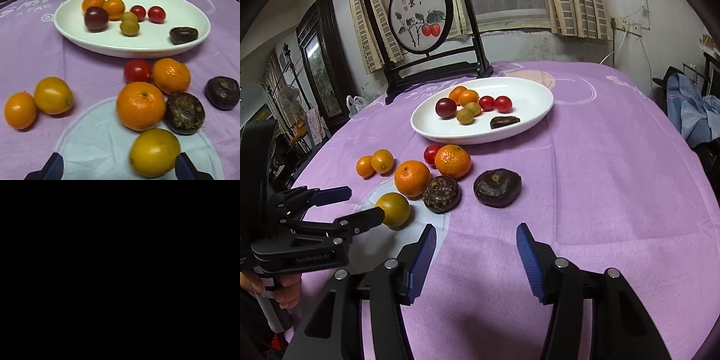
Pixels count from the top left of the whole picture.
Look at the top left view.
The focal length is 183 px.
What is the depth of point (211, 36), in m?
0.273
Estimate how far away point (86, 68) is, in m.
0.219
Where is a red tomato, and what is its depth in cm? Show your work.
Location: (136, 69)
Edge pixels: (123, 72), (151, 70)
Apparent size = sqrt((151 - 123)**2 + (72 - 70)**2) = 28 px
Actual size ~ 2.9 cm
Distance from the camera = focal length * actual size / apparent size = 183 * 2.9 / 28 = 19.0 cm
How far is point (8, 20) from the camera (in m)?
0.318
